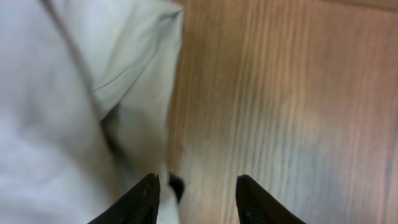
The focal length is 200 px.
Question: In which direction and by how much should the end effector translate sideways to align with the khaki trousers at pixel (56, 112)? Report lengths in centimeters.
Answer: 14.0 centimetres to the left.

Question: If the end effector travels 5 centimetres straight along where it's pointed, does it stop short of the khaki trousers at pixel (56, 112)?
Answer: yes

